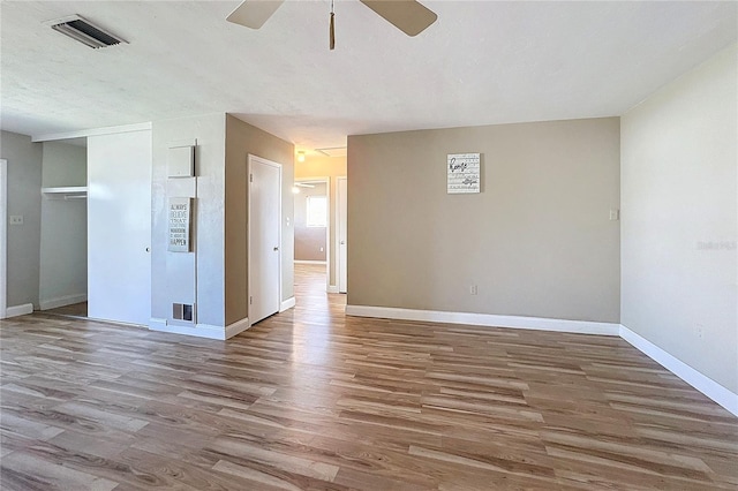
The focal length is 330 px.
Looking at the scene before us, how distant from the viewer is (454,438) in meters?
2.05

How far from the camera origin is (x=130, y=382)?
2.79 metres

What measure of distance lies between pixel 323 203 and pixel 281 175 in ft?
21.9

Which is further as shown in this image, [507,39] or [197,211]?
[197,211]

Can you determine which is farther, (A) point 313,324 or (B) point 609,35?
(A) point 313,324

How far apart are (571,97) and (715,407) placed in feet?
9.27

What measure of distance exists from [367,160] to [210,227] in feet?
7.38

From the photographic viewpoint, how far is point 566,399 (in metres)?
2.53

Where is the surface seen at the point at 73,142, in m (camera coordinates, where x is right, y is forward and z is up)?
(-4.61, 5.21, 1.61)

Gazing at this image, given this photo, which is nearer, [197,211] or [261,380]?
[261,380]

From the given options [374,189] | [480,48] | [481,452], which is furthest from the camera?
[374,189]

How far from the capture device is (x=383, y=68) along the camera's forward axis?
2.67 meters

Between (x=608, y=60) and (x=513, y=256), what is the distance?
7.69ft

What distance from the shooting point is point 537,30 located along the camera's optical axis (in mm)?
2137

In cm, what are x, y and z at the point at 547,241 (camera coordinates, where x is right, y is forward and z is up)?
(223, 419, 5)

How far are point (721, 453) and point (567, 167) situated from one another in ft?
10.1

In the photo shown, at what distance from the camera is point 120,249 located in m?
4.49

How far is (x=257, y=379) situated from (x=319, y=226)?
8.92m

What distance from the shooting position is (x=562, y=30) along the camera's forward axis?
213 cm

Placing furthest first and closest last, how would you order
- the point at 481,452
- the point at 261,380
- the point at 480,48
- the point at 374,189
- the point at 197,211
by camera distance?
the point at 374,189 → the point at 197,211 → the point at 261,380 → the point at 480,48 → the point at 481,452

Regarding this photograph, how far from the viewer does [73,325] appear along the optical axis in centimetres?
433

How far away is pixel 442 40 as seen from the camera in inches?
88.5

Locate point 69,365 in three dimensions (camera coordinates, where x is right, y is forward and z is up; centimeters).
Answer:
(-277, 310, -112)
